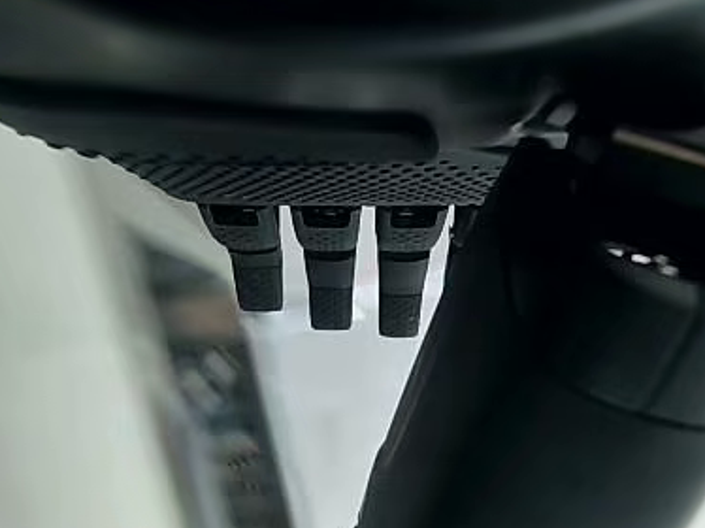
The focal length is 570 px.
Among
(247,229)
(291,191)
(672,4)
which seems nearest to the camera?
(672,4)

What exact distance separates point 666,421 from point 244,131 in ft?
0.177

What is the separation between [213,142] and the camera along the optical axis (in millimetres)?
67

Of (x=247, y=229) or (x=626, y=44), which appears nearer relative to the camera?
(x=626, y=44)

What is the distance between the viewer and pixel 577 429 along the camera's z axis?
5.9cm

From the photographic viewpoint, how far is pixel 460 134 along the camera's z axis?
63 mm

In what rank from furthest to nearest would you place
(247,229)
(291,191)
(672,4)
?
(247,229), (291,191), (672,4)

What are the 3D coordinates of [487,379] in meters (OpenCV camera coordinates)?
(0.015, 0.013, 0.062)

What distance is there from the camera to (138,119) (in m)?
0.064

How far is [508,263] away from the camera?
60 mm

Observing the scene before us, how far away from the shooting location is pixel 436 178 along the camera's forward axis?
0.307 feet

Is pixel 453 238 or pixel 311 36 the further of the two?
pixel 453 238

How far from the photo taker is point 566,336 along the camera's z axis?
0.056m

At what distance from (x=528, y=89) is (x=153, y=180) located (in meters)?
0.062

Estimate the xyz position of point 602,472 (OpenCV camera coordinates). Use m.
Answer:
(0.028, 0.023, 0.060)

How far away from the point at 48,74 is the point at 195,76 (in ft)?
0.052

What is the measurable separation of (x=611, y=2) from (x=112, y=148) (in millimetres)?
56

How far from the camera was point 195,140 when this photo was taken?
0.219ft

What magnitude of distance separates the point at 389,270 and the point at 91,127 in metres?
0.113

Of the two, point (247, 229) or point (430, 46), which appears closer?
point (430, 46)

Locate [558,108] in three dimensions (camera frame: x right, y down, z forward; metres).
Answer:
(0.021, -0.016, 0.059)

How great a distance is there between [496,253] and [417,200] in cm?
4.3

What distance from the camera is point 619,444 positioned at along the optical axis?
0.059 meters
